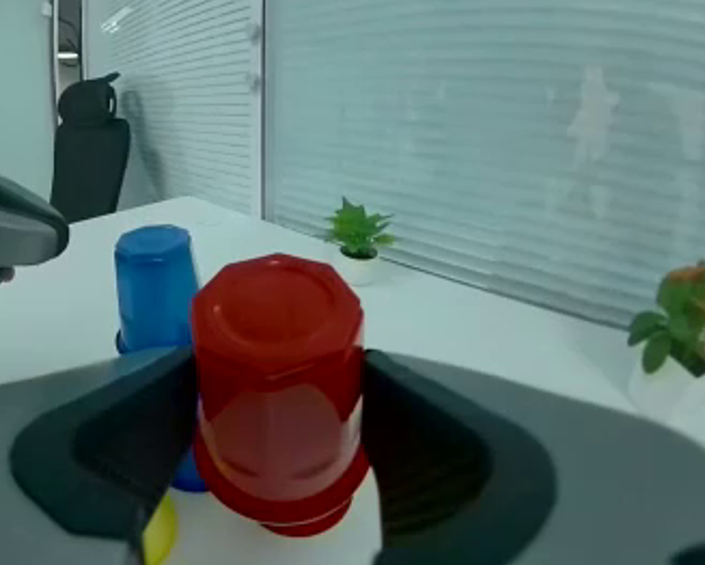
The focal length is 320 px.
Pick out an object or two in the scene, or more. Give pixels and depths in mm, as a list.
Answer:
- red cup (274,309): 84 mm

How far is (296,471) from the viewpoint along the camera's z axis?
0.100m

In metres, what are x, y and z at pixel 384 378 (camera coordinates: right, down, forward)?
(0.009, 0.026, 0.094)

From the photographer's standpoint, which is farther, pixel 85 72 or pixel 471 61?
pixel 85 72

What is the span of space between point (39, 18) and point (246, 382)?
253.3 cm

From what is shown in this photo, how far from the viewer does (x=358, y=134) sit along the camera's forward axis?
488 millimetres

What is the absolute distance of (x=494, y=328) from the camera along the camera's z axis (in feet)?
1.281

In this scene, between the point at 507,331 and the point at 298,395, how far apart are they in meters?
0.359

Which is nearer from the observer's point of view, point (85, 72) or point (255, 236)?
point (255, 236)

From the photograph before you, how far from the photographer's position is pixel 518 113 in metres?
0.373

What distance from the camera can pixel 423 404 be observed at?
0.081 metres

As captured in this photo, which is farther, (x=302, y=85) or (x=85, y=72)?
(x=85, y=72)

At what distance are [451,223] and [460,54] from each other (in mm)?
234

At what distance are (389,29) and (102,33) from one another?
1154mm

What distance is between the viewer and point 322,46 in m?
0.445

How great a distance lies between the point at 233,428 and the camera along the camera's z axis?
0.298 feet

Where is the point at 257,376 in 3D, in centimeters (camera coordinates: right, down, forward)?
(-2.2, 2.4, 8.0)

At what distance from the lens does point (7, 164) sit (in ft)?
3.972
